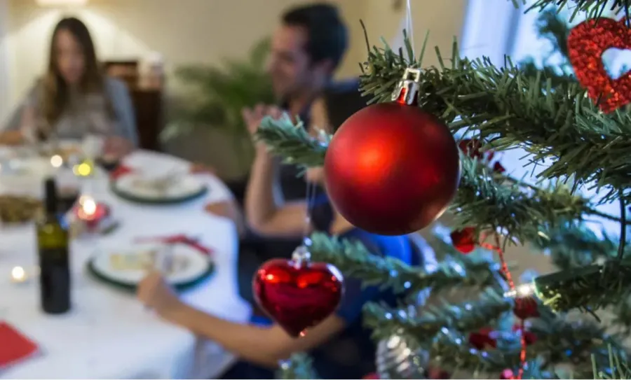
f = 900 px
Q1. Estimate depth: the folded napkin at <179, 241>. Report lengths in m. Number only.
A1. 2.29

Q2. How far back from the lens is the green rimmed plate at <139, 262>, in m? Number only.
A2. 2.14

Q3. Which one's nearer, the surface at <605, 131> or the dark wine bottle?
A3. surface at <605, 131>

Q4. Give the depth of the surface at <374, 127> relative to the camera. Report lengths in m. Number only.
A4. 1.17

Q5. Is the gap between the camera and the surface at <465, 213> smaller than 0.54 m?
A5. no

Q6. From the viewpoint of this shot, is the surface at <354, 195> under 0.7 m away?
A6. no

